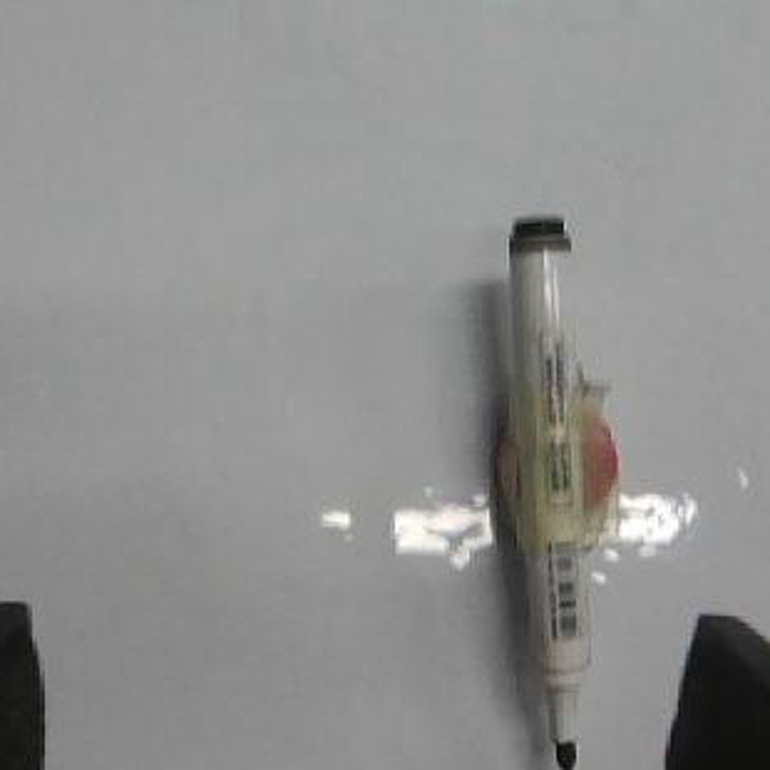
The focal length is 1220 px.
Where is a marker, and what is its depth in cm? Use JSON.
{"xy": [557, 515], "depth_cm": 29.5}
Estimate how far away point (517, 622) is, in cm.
31.5
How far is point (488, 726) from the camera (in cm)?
31.4
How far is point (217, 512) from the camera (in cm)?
31.1
